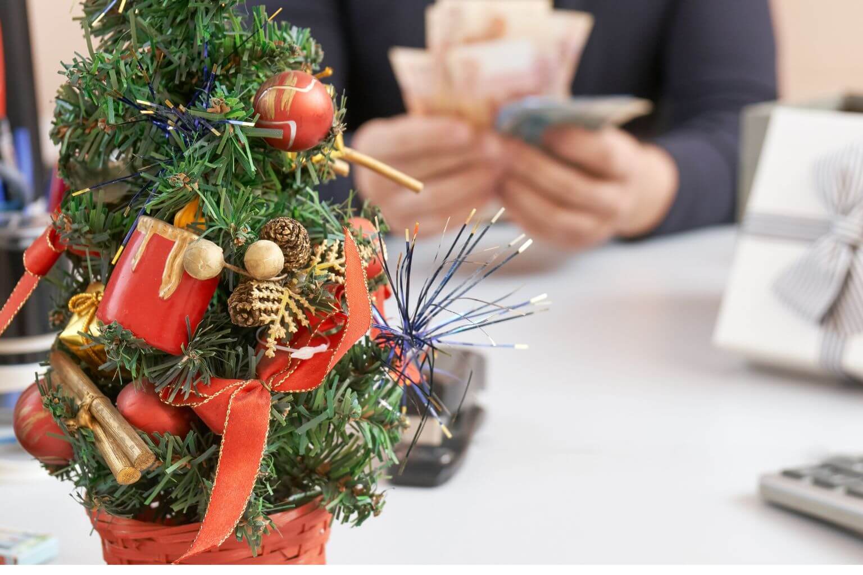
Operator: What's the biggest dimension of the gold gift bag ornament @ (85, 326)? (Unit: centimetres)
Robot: 2.7
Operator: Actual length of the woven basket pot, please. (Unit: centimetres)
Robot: 7.6
